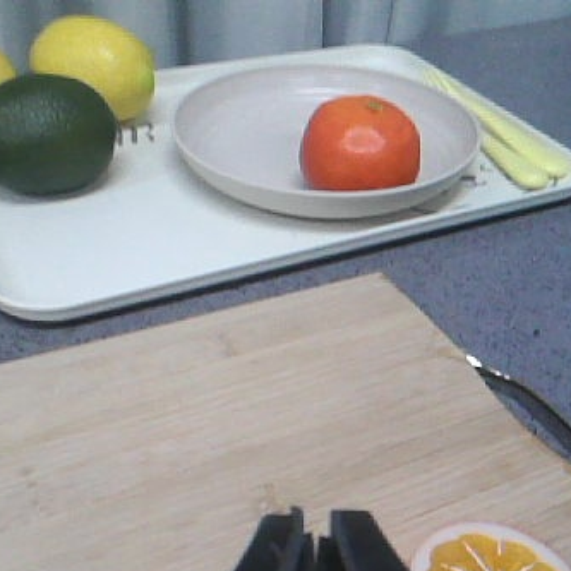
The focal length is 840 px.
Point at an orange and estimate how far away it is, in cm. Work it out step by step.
Location: (360, 144)
Edge pixels: (302, 142), (419, 142)
Size in the image = 419 - 302 = 117 px
Physical size ≈ 6.6 cm
Distance from the camera = focal length * physical size / size in the image = 840 * 6.6 / 117 = 47.4 cm
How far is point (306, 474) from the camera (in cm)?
32.5
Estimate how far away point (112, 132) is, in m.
0.496
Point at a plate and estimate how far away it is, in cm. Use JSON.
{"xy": [239, 127], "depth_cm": 59.3}
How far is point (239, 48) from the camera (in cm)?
71.0
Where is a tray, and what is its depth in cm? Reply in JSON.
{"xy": [148, 235], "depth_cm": 47.7}
